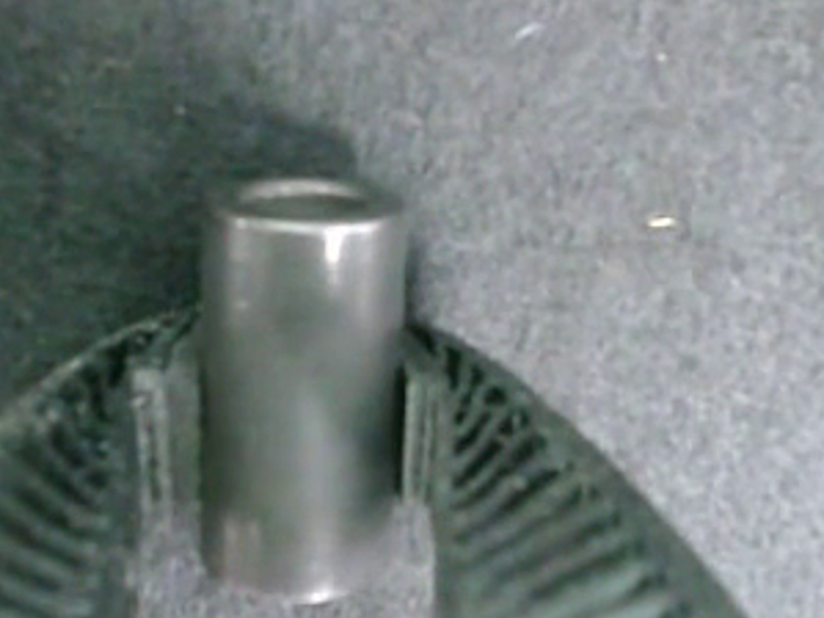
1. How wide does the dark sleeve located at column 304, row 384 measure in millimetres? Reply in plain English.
The real width of the dark sleeve located at column 304, row 384 is roughly 19mm.
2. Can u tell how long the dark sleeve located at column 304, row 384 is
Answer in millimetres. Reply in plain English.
Physically, the dark sleeve located at column 304, row 384 is about 39mm in length.
